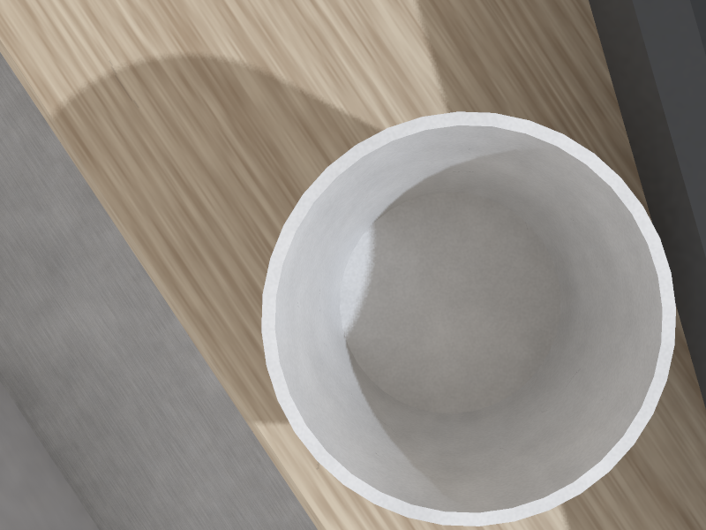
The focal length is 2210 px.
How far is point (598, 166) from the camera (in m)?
0.489
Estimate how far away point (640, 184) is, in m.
0.586
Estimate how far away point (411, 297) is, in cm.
58.3
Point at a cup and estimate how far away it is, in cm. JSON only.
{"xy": [469, 319], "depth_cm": 58.3}
